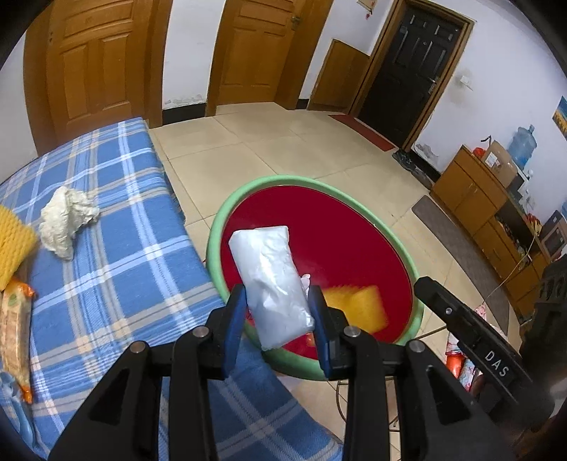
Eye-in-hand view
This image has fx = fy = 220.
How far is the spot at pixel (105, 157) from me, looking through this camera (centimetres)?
19.7
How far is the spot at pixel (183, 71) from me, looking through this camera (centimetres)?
103.5
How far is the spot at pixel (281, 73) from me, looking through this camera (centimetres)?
174.5
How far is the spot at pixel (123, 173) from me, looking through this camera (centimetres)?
19.0
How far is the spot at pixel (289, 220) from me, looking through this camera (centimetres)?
31.0
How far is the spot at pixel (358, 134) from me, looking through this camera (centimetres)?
200.8
